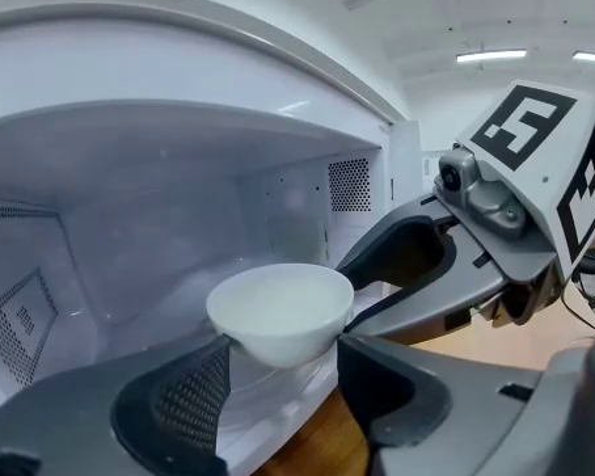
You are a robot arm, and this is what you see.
What is the distance between the camera and the surface at (328, 126), in mm? Reply in plain English.
Answer: About 108 millimeters.
How far away from the viewer does the surface at (317, 76) sit, in mm? Reply in plain English.
Answer: I'd say 94 millimeters.
Given the surface at (320, 365) and the surface at (336, 76), return the one farther from the camera. Reply in plain English.
Answer: The surface at (320, 365) is more distant.
